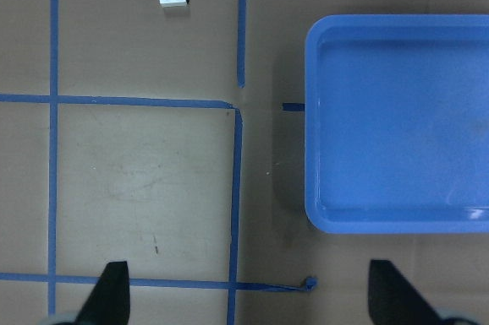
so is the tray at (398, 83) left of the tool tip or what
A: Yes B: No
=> B: No
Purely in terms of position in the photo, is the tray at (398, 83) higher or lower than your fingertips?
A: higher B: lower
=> A: higher
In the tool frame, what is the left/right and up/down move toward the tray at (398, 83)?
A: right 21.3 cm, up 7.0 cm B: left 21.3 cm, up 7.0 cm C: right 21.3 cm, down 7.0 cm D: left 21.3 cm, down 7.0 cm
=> A: right 21.3 cm, up 7.0 cm
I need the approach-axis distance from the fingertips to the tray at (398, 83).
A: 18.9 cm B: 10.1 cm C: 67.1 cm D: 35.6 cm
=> D: 35.6 cm
